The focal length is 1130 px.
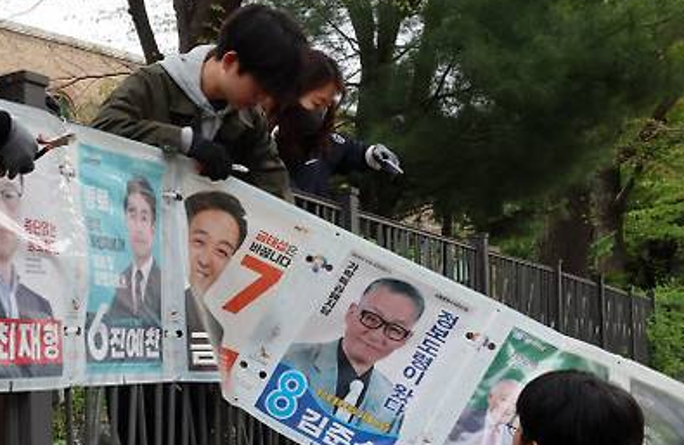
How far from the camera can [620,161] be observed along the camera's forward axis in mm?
17775

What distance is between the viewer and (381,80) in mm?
9746

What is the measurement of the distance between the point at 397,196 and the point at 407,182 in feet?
0.54

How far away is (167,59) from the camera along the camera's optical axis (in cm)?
364

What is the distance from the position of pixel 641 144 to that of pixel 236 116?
568 inches

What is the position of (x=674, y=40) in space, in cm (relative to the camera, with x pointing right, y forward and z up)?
(317, 1111, 174)

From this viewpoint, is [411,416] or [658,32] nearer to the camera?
[411,416]

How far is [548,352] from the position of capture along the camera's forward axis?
3501mm

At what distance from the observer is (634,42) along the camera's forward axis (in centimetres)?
1025

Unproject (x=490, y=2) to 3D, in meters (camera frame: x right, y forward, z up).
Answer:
(1.24, 9.57, 1.83)

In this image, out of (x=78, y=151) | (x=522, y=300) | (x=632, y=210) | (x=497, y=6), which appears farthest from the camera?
(x=632, y=210)

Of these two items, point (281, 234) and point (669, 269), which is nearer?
point (281, 234)

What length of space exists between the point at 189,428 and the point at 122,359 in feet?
1.79

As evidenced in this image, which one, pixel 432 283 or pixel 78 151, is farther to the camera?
pixel 432 283

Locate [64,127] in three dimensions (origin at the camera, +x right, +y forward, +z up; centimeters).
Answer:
(-72, 289, 25)

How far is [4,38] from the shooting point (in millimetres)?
22639

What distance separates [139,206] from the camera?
322 centimetres

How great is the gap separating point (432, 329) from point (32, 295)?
4.48ft

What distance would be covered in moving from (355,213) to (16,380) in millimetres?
2212

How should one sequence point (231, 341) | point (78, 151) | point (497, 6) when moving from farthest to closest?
point (497, 6), point (231, 341), point (78, 151)

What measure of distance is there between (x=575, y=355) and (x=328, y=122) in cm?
133

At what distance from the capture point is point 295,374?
11.6ft

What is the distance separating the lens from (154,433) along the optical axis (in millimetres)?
3377
